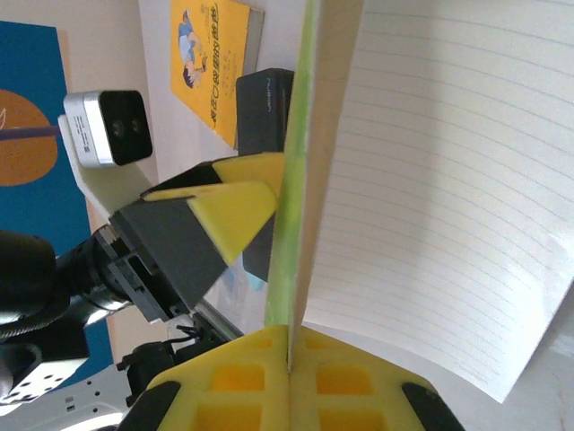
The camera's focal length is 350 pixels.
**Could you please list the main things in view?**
Notebook, robot arm, yellow gripper fingers, small camera, yellow book, black case-like object

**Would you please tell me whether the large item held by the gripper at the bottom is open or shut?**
Open

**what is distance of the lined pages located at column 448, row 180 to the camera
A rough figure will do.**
0.21 meters

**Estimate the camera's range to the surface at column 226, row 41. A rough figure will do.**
0.37 meters

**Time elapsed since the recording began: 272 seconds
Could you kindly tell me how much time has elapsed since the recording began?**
272 seconds have elapsed since the recording began.

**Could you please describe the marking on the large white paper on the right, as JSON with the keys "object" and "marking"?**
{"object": "white paper", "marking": "ruled lines"}

